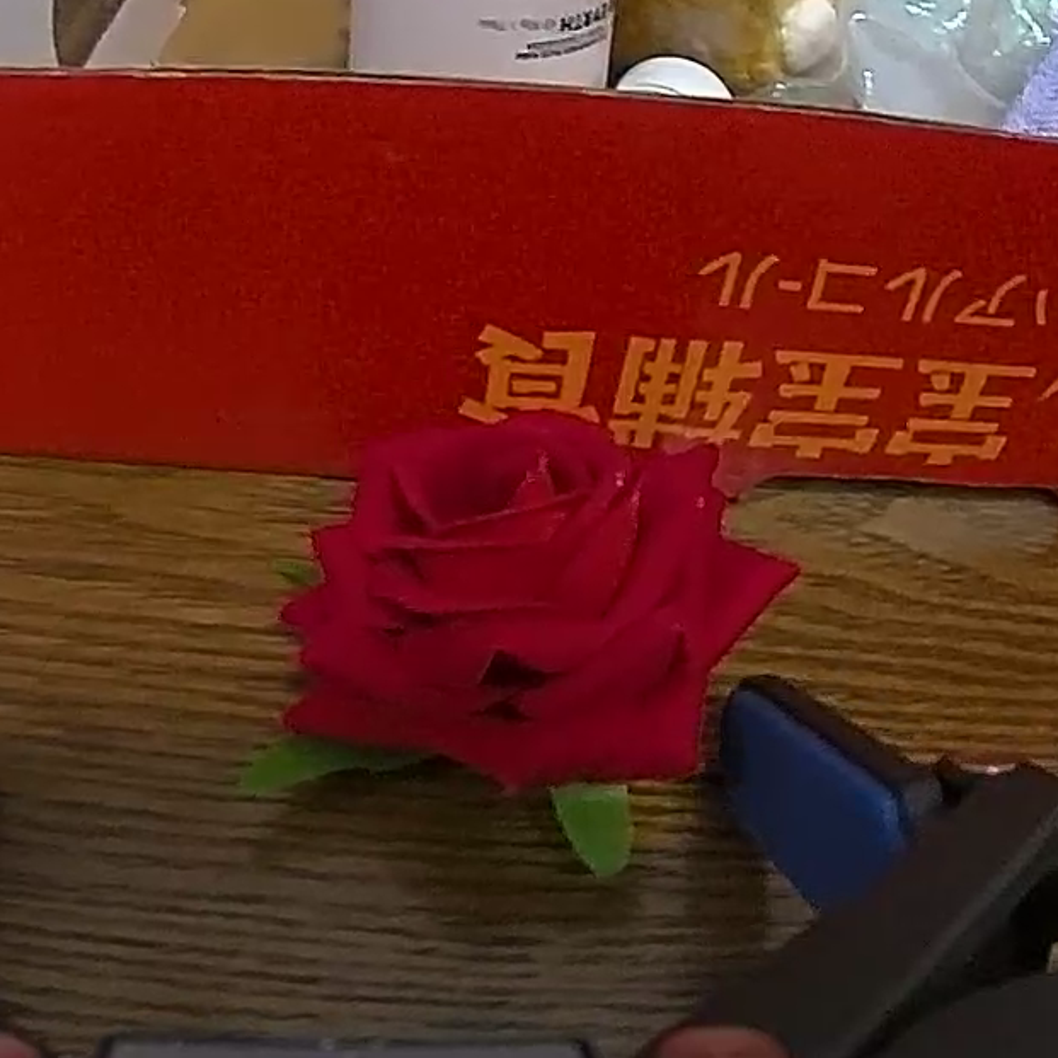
- the red rose at (530, 602) camera range: 14 centimetres.
- the red rose at (530, 602) real width: 5 centimetres.
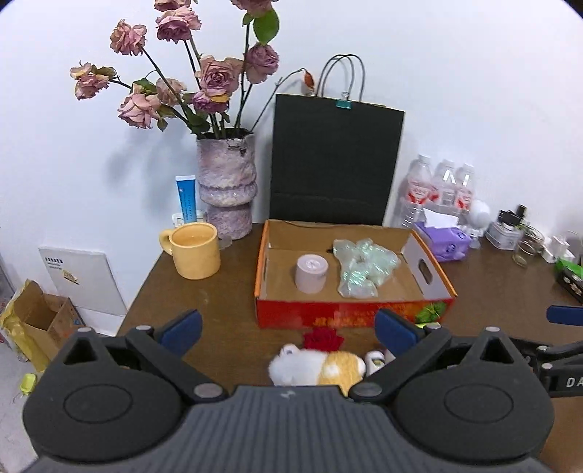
- the cardboard box at (418, 291) camera range: 50 centimetres.
- the pale pink round canister at (310, 268) real width: 5 centimetres.
